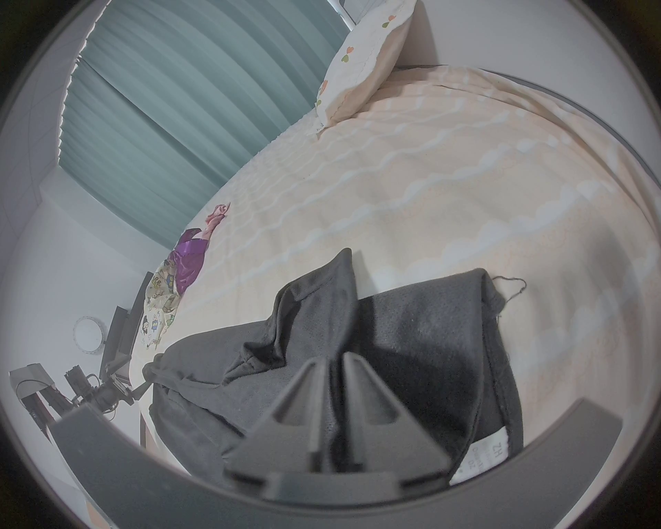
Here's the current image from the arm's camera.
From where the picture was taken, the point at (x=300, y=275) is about 178 millimeters away.
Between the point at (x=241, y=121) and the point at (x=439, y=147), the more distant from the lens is the point at (x=241, y=121).
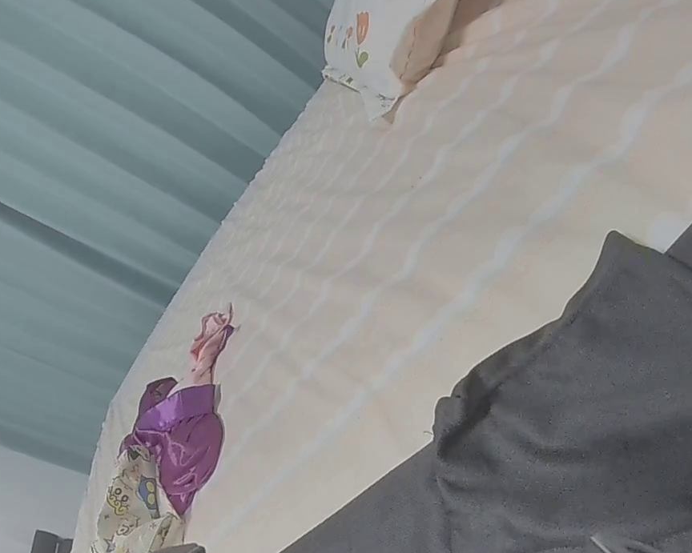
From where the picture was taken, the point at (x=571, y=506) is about 137 millimeters away.
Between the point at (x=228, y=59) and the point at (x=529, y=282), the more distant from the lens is the point at (x=228, y=59).
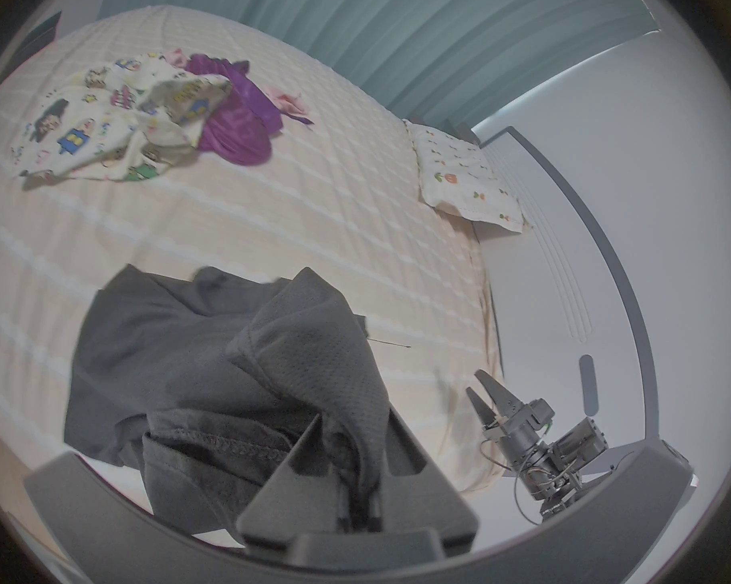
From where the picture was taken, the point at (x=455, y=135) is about 1039 millimeters away.
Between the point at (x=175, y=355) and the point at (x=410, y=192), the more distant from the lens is the point at (x=410, y=192).
